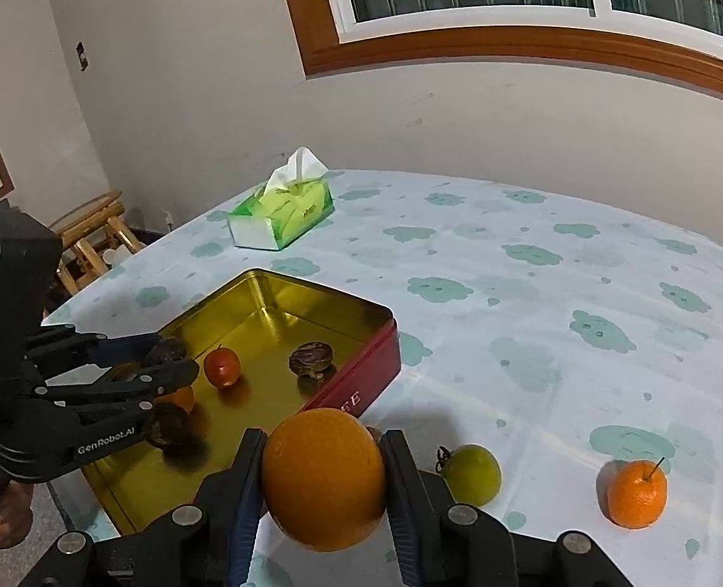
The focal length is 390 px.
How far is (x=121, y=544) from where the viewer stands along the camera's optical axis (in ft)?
0.20

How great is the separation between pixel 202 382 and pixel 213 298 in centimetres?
8.0

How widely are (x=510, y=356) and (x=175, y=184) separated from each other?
74.04 inches

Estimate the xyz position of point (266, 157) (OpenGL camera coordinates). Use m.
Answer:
(-0.314, 0.470, -1.261)

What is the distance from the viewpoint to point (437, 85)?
790 mm

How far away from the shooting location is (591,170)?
2.195ft

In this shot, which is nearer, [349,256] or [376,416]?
[376,416]

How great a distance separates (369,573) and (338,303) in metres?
0.21

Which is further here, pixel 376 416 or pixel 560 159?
pixel 560 159

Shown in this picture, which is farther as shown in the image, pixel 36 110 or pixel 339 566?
pixel 36 110

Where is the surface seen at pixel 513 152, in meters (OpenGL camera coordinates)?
(0.328, 0.309, -0.764)

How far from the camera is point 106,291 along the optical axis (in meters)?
0.52

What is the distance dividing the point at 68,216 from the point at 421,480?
257.9 cm

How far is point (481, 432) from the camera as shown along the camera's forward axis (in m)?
0.24

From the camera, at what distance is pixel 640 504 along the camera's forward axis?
0.15 m

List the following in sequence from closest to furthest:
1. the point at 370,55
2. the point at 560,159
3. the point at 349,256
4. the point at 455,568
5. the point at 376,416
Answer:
the point at 455,568, the point at 376,416, the point at 349,256, the point at 560,159, the point at 370,55

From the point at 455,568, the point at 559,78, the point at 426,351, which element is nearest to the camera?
the point at 455,568

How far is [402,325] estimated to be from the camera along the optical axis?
1.141 ft

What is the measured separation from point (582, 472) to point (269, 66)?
1.23 metres

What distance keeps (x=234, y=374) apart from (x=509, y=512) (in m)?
0.23

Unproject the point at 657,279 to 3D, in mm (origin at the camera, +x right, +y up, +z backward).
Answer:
(334, 28, -351)

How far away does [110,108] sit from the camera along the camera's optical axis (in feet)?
5.85

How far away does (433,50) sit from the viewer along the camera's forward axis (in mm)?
736
